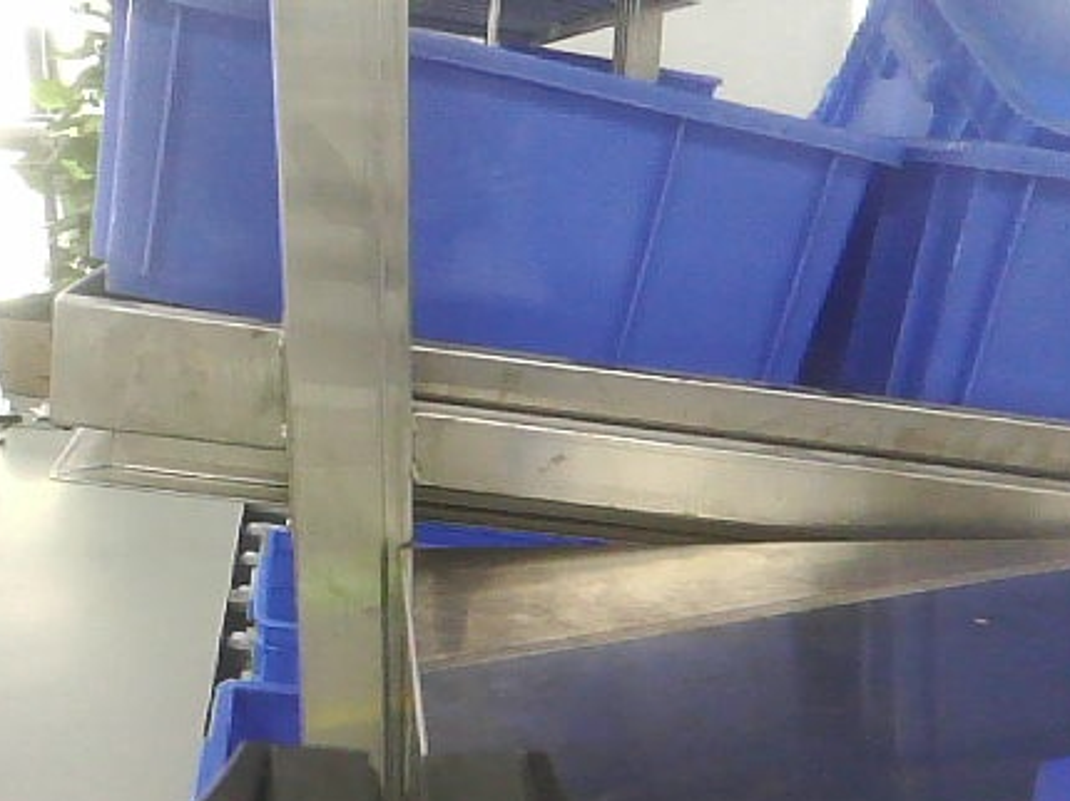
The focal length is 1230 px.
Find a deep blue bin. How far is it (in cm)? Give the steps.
Pixel: (1016, 284)
Edges: (997, 408), (1029, 151)
Span in pixels = sqrt((1029 - 997)^2 + (408 - 151)^2) = 259 px
Physical span: about 14.2 cm
Depth = focal length * physical span / span in pixels = 1230 * 14.2 / 259 = 67.4 cm
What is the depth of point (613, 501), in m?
0.645
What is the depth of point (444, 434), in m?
0.627
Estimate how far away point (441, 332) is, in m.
0.718
